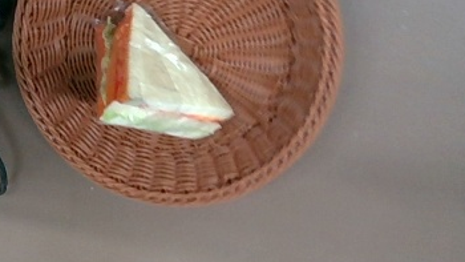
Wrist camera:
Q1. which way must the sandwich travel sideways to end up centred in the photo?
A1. Right.

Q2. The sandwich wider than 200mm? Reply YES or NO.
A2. NO.

